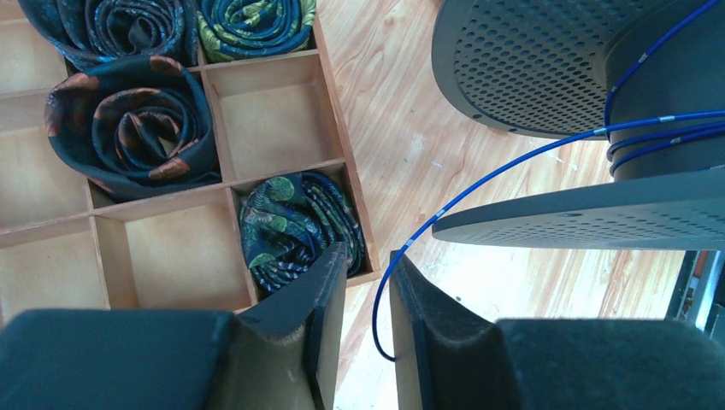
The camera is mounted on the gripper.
Input: How far left/right must the TCP travel to sit in line with the wooden tray located at [99, 254], in inches?
Output: left by 6.6
Input: how much further does the gripper need to advance to be level with the wooden tray located at [99, 254]
(Unit: inches)
Output: 1.6
